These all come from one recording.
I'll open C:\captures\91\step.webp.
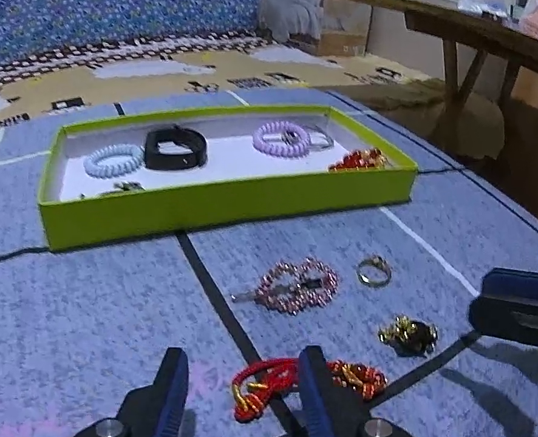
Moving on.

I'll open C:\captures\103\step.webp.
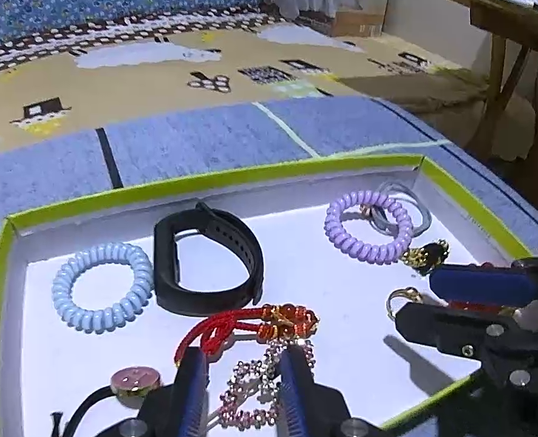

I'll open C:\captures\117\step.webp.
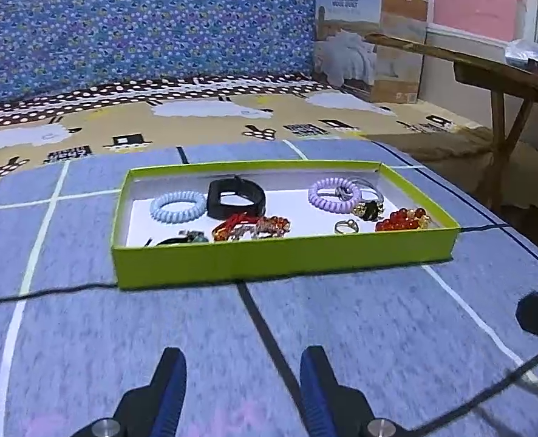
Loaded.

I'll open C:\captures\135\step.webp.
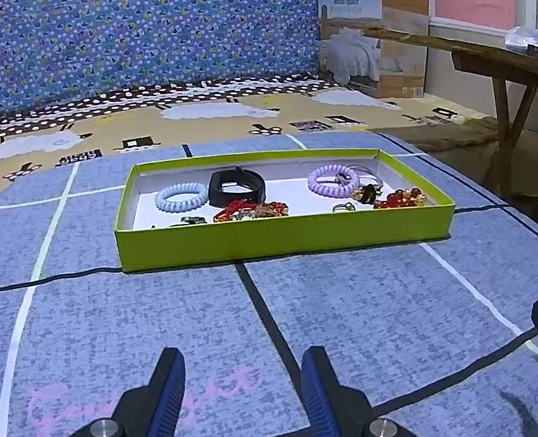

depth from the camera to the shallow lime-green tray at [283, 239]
0.272 m
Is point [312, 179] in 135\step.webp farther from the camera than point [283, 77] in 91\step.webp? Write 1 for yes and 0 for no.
0
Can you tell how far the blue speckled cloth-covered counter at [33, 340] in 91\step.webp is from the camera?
0.149 m
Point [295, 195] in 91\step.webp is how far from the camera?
0.252 m
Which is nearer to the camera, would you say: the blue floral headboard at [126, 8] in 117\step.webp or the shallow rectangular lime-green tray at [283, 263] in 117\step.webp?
The shallow rectangular lime-green tray
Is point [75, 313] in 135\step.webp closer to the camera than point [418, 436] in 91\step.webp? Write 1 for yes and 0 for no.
0
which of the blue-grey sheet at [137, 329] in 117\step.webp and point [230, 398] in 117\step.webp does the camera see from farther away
The blue-grey sheet at [137, 329] in 117\step.webp
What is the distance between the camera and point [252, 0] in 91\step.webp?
1.471 m
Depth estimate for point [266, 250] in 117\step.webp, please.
0.252 m
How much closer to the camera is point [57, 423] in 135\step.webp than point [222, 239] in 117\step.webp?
0.157 m
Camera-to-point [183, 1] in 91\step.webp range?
1.321 m
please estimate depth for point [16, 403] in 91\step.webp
0.119 m
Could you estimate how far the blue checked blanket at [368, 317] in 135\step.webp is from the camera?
0.222 m
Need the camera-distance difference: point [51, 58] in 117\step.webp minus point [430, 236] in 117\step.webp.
0.860 m
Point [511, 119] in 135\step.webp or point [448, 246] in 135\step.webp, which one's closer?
Point [448, 246] in 135\step.webp
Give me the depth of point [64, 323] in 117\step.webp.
0.204 m
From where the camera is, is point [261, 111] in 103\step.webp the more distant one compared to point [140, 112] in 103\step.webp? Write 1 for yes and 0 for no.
0
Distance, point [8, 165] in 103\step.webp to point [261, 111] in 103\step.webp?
0.239 m
